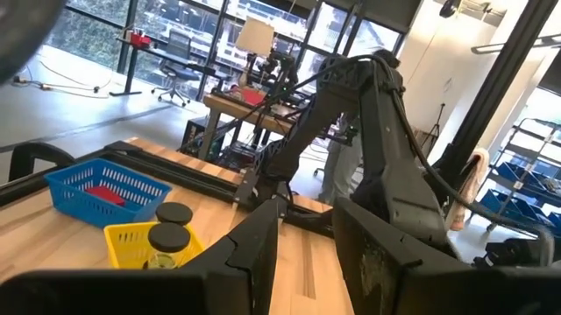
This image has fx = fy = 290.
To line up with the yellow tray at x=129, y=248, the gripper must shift left.
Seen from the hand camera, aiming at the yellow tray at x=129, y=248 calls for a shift down.
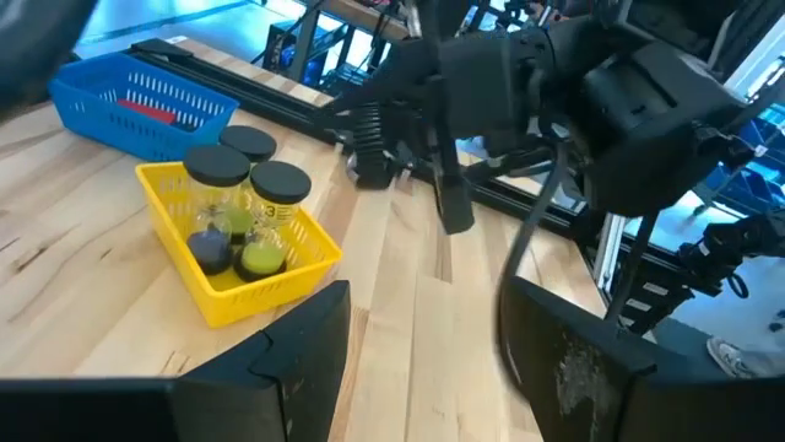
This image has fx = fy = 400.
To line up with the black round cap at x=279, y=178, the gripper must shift left.
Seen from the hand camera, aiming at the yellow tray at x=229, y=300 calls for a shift down.
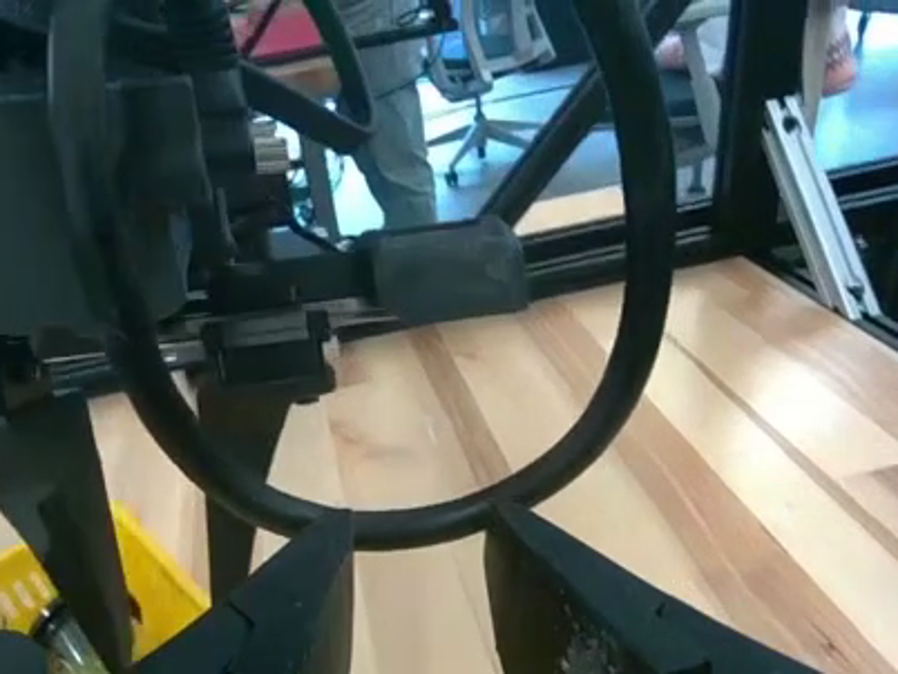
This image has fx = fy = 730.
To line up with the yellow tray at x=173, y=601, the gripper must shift left.
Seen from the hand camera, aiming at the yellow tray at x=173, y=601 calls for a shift down.
